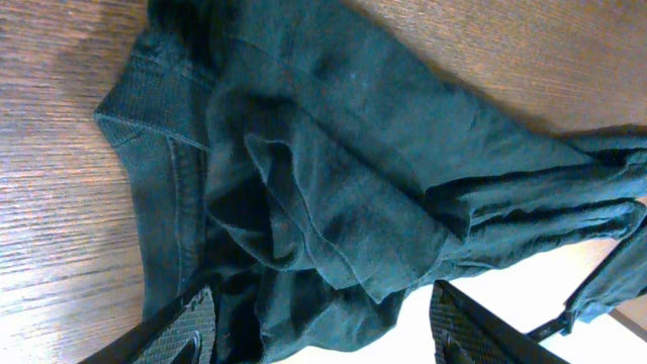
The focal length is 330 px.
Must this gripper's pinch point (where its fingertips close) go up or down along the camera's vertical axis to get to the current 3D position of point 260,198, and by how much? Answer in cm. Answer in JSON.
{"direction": "up", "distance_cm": 2.8}

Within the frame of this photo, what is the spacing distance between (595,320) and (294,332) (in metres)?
0.935

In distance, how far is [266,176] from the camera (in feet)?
0.363

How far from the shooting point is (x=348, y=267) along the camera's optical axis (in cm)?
12.9

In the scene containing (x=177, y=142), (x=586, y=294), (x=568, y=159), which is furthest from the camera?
(x=586, y=294)

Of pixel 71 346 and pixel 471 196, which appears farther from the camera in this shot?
pixel 471 196

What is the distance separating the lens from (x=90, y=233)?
118 mm

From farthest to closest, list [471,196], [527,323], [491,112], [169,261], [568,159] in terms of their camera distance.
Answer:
1. [527,323]
2. [568,159]
3. [471,196]
4. [491,112]
5. [169,261]

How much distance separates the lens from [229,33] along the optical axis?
98 mm

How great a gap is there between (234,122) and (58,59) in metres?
0.049

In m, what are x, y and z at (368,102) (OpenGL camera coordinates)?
(0.018, 0.033, -0.133)

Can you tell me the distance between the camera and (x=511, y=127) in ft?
0.626

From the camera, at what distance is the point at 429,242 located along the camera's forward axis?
151 mm

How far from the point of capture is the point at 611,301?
2.050 feet

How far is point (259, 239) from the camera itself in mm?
115

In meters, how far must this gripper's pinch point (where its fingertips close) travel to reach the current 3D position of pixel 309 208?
0.033

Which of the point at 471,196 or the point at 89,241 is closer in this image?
the point at 89,241

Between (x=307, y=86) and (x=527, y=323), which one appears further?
(x=527, y=323)

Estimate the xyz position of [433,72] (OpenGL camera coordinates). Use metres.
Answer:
(0.051, 0.052, -0.154)

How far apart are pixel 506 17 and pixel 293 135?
0.415ft

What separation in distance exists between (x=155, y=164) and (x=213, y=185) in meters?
0.020

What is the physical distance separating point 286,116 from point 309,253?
49 millimetres

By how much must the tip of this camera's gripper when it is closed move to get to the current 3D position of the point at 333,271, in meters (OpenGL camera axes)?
(0.004, -0.001, -0.032)

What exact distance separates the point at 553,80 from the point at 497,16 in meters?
0.079

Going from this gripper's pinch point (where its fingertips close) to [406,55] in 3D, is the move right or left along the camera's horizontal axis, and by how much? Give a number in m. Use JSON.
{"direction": "right", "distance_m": 0.034}

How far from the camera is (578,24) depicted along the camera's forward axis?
0.607ft

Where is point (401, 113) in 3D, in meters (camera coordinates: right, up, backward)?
(0.034, 0.030, -0.143)
